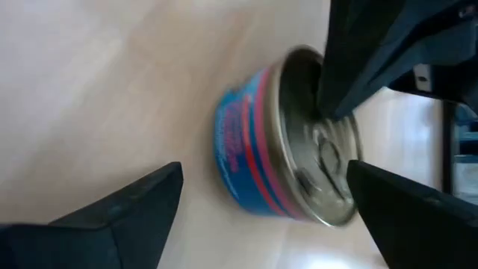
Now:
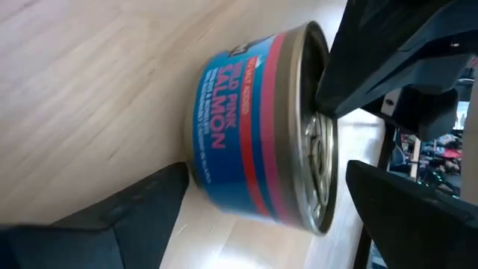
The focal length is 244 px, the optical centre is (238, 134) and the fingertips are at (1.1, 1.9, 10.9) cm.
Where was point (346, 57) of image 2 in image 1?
[336, 65]
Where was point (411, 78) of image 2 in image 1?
[417, 59]
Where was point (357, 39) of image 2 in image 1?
[345, 44]
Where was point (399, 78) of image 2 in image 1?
[399, 64]
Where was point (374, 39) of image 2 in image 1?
[359, 41]
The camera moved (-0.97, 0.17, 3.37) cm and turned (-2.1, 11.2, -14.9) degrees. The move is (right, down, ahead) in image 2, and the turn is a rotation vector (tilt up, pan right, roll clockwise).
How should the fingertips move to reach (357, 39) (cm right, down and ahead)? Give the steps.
In image 1: (345, 44)
Lens distortion: small
Without the rotation = (345, 44) rotated by (2.1, -11.2, 14.9) degrees = (312, 64)
Shift in x = 312 - 357 = -45 px
Pixels from centre = 312 - 238 = 74 px
Depth = (focal length × move right - pixels from centre × move ahead) / shift = (244 × (-0.97) - 74 × 3.37) / (-45) = (-236.68 - 249.38) / (-45) = -486.06 / (-45) = 10.8 cm
Right of the camera = (x - centre x) × depth / focal length = (357 - 238) × 10.8 / 244 = 5.3 cm
Down from the camera = (y - centre y) × depth / focal length = (39 - 134) × 10.8 / 244 = -4.2 cm
From the fingertips = (right, down, depth) - fingertips = (5.3, -4.2, 10.8) - (1.1, 1.9, 10.9) = (4.2, -6.1, -0.1) cm
Between the fingers? no
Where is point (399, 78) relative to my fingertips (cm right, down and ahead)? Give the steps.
In image 1: (399, 64)
Lens distortion: small
Without the rotation = (399, 64) rotated by (2.1, -11.2, 14.9) degrees = (351, 96)
Shift in x = 351 - 399 = -48 px
Pixels from centre = 351 - 238 = 113 px
Depth = (focal length × move right - pixels from centre × move ahead) / shift = (244 × (-0.97) - 113 × 3.37) / (-48) = (-236.68 - 380.81) / (-48) = -617.49 / (-48) = 12.9 cm
Right of the camera = (x - centre x) × depth / focal length = (399 - 238) × 12.9 / 244 = 8.5 cm
Down from the camera = (y - centre y) × depth / focal length = (78 - 134) × 12.9 / 244 = -3.0 cm
From the fingertips = (right, down, depth) - fingertips = (8.5, -3.0, 12.9) - (1.1, 1.9, 10.9) = (7.4, -4.9, 2.0) cm
Between the fingers? no
